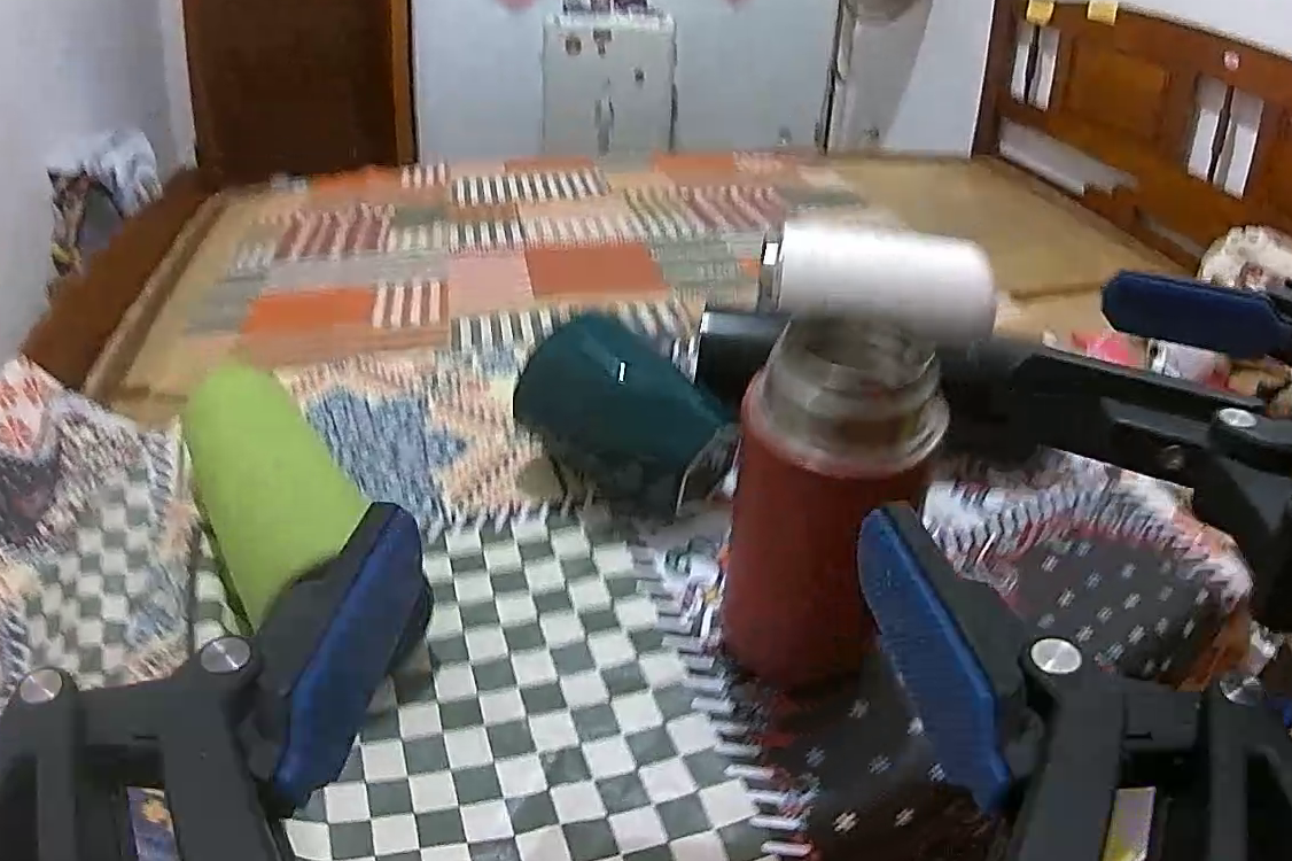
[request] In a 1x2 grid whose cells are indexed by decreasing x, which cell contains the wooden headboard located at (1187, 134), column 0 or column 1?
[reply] Column 0.
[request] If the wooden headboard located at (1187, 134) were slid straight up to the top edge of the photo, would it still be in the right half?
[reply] Yes.
